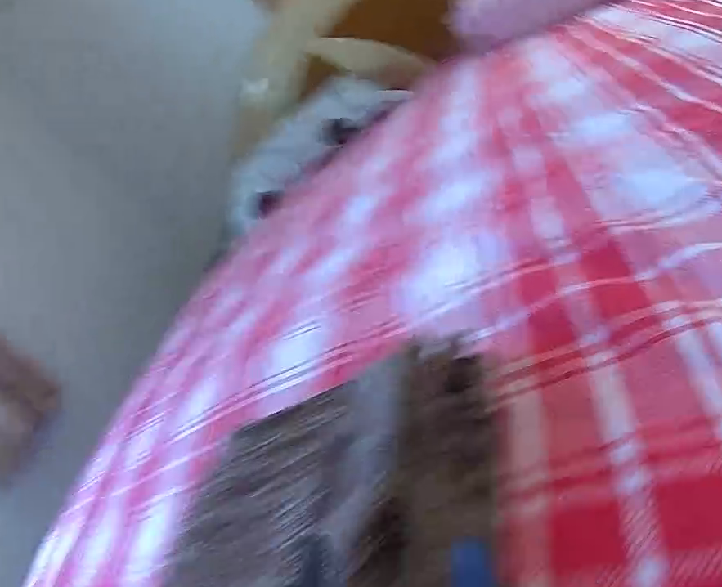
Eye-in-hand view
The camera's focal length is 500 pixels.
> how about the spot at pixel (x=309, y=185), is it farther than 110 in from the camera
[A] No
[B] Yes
A
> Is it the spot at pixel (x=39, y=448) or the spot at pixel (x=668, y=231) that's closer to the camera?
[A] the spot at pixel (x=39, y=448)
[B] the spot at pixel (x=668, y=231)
B
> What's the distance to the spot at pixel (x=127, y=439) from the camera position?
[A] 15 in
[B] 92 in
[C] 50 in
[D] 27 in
D
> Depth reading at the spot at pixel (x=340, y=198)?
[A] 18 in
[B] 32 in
B
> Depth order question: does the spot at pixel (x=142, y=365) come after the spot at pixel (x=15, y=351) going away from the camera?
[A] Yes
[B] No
A
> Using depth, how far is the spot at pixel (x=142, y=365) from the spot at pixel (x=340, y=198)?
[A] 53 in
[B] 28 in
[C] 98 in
A
